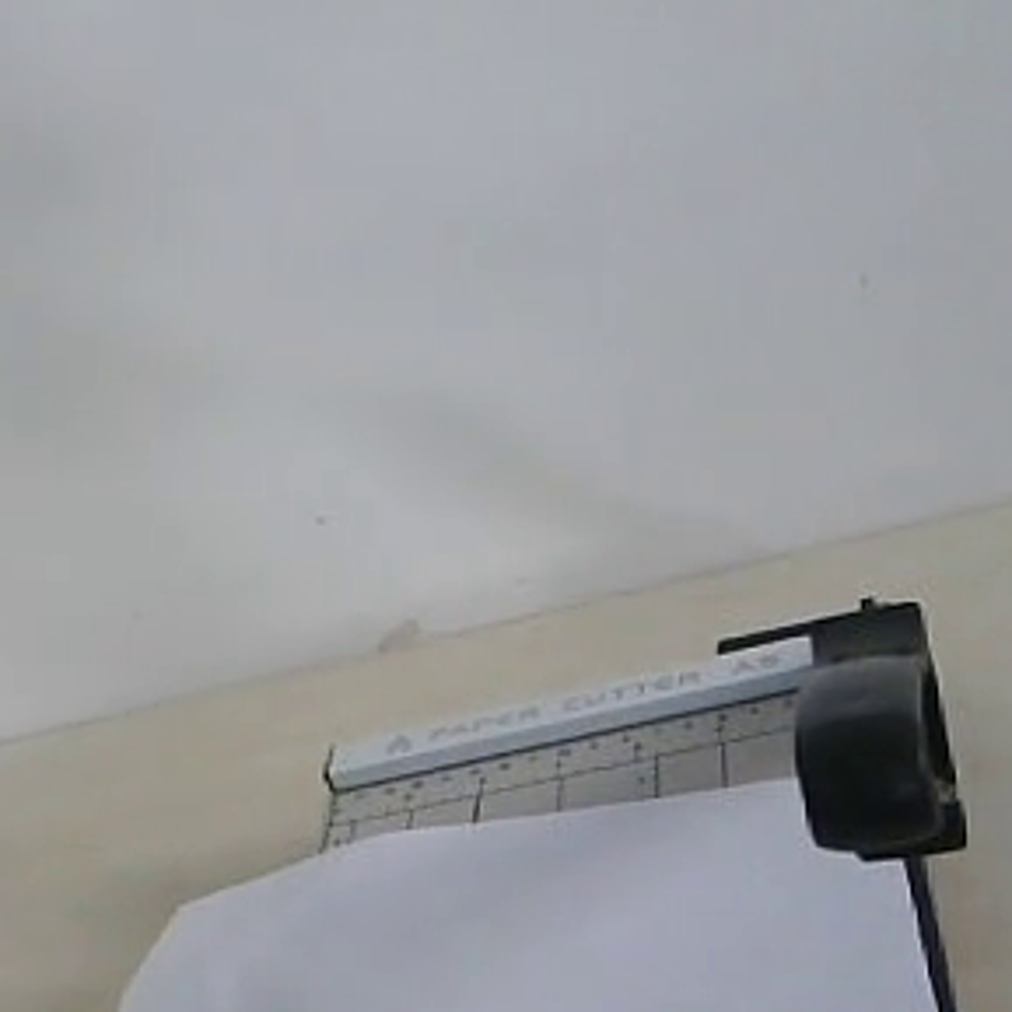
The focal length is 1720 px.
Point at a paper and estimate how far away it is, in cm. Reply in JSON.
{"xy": [684, 926], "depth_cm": 45.2}
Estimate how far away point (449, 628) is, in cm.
72.9
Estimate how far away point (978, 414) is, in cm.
63.3
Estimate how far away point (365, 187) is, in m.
0.63
